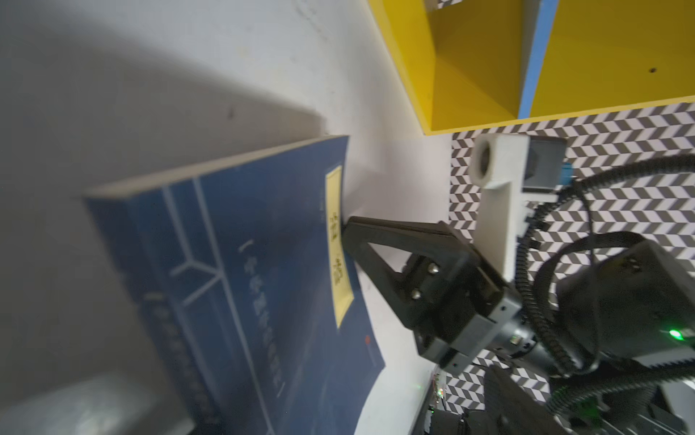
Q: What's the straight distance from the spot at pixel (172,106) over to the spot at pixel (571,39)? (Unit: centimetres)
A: Approximately 44.2 cm.
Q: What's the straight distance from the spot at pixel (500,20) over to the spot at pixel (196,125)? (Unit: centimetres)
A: Approximately 44.4 cm.
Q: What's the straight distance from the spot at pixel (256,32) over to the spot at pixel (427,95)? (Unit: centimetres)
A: Approximately 32.3 cm.
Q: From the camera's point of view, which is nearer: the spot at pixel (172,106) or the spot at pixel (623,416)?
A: The spot at pixel (172,106).
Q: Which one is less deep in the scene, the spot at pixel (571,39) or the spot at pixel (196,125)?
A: The spot at pixel (196,125).
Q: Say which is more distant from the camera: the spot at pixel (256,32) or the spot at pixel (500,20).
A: The spot at pixel (500,20).
